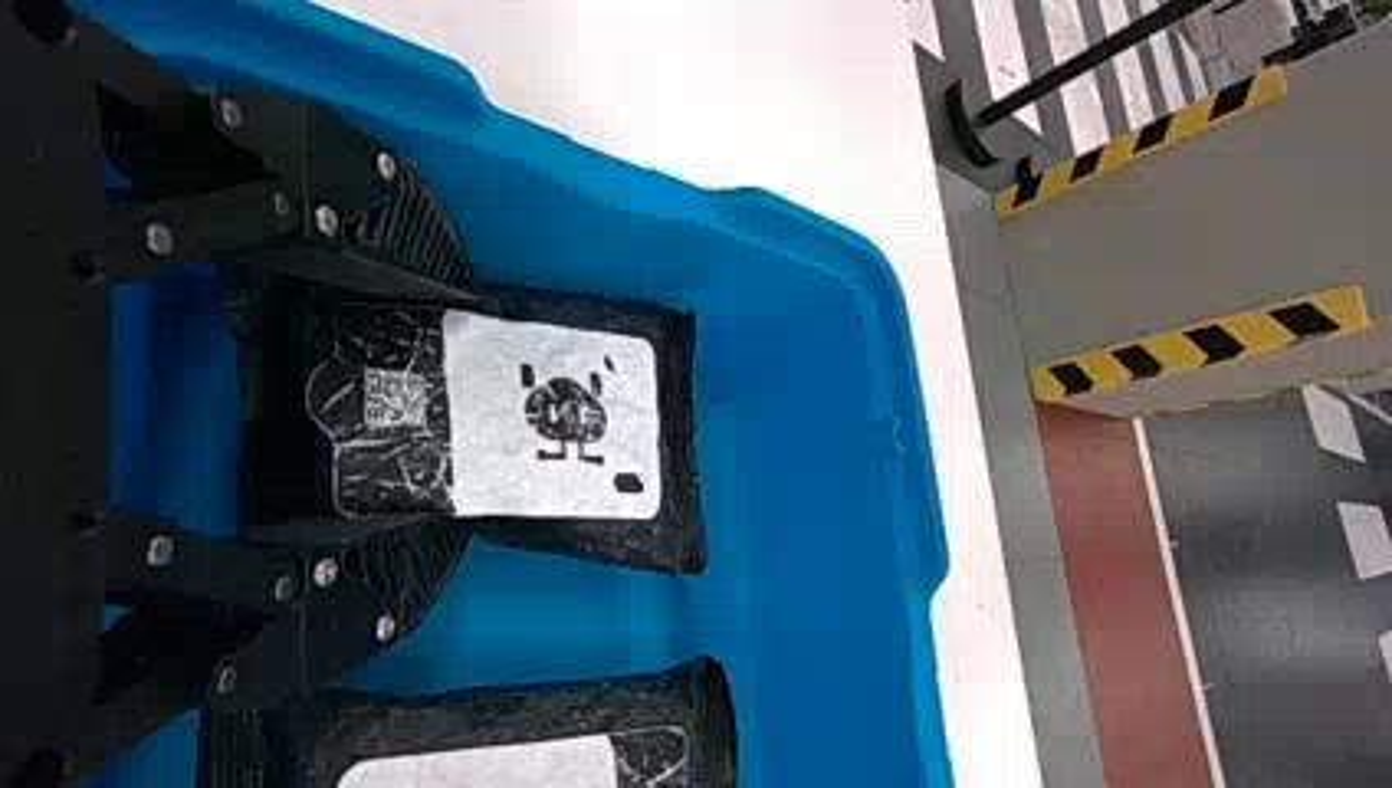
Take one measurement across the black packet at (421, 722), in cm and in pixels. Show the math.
Real size: about 13.7 cm
Edges: (201, 722), (733, 722)
Apparent size = 733 - 201 = 532 px
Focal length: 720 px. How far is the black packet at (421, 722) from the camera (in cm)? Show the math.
Depth = focal length * real size / apparent size = 720 * 13.7 / 532 = 18.5 cm
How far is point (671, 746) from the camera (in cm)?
20.0
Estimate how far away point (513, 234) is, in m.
0.197
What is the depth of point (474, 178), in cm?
17.5
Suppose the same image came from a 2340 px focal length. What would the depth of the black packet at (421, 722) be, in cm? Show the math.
Depth = focal length * real size / apparent size = 2340 * 13.7 / 532 = 60.3 cm
